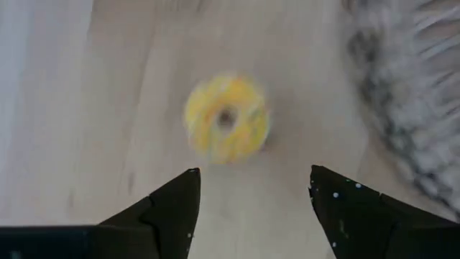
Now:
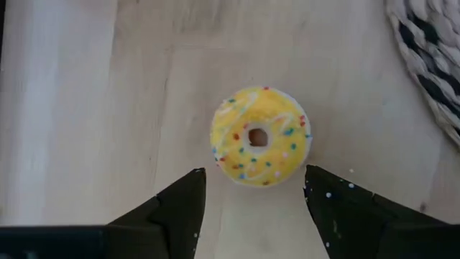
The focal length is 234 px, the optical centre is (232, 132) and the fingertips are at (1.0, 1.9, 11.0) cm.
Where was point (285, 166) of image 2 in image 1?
[248, 146]
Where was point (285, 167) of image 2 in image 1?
[247, 147]
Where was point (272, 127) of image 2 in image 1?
[239, 113]
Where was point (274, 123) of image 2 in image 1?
[241, 110]
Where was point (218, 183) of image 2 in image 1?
[188, 160]
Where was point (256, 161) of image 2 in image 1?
[223, 141]
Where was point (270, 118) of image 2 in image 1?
[237, 105]
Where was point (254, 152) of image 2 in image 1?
[221, 133]
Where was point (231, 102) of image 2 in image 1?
[205, 87]
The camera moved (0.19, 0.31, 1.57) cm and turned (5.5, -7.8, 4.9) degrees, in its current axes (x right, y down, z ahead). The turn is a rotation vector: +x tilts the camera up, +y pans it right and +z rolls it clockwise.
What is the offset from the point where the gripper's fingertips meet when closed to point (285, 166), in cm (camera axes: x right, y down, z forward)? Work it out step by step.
Match in image 1: (248, 146)
Lens distortion: small
With the camera's turn undone = (248, 146) rotated by (-5.5, 7.8, -4.9) degrees = (283, 166)
Disparity in x = 283 - 285 = -2 px, too small to triangulate
Depth by eye ≈ 10.4 cm
Right of the camera = (x - centre x) × depth / focal length = (285 - 232) × 10.4 / 234 = 2.4 cm
Down from the camera = (y - centre y) × depth / focal length = (166 - 132) × 10.4 / 234 = 1.5 cm
From the fingertips = (right, down, depth) - fingertips = (2.4, 1.5, 10.4) - (1.0, 1.9, 11.0) = (1.4, -0.4, -0.6) cm
If I closed now, would that point be between the fingertips? yes
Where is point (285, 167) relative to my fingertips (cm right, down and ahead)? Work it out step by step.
Match in image 1: (247, 147)
Lens distortion: small
With the camera's turn undone = (247, 147) rotated by (-5.5, 7.8, -4.9) degrees = (282, 167)
Disparity in x = 282 - 285 = -3 px, too small to triangulate
Depth by eye ≈ 10.4 cm
Right of the camera = (x - centre x) × depth / focal length = (285 - 232) × 10.4 / 234 = 2.4 cm
Down from the camera = (y - centre y) × depth / focal length = (167 - 132) × 10.4 / 234 = 1.6 cm
From the fingertips = (right, down, depth) - fingertips = (2.4, 1.6, 10.4) - (1.0, 1.9, 11.0) = (1.4, -0.3, -0.6) cm
If I closed now, would that point be between the fingertips? yes
